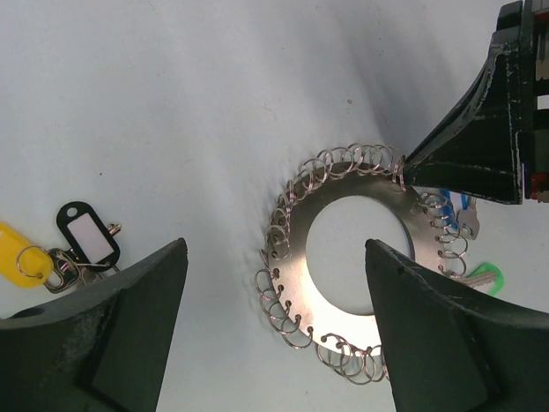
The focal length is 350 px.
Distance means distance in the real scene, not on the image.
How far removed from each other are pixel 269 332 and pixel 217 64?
0.641ft

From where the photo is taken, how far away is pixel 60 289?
0.666ft

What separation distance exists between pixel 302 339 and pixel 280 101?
0.569 feet

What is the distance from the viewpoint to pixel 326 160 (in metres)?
0.263

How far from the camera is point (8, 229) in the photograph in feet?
0.654

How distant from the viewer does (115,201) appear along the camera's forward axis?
8.69 inches

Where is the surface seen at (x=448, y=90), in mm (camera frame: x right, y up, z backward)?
(157, 104, -307)

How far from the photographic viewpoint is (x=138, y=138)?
0.232 metres

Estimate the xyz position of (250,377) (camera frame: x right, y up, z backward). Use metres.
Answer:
(-0.015, -0.110, -0.219)

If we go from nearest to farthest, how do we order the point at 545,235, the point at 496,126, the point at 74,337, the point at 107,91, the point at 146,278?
the point at 74,337 < the point at 146,278 < the point at 496,126 < the point at 107,91 < the point at 545,235

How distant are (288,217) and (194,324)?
0.094m

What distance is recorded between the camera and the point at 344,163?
265 millimetres

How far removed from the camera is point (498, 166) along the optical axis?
0.664ft

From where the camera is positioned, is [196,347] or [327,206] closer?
[196,347]

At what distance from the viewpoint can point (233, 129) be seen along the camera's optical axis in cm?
25.0

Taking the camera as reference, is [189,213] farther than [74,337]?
Yes

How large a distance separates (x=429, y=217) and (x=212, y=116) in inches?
7.31

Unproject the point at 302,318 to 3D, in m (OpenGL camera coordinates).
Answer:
(0.019, -0.076, -0.233)

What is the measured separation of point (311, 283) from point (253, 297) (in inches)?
1.64

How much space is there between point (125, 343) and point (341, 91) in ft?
0.812

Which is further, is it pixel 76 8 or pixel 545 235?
pixel 545 235

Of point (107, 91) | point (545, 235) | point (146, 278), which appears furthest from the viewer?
point (545, 235)

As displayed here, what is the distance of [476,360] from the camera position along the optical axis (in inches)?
2.62
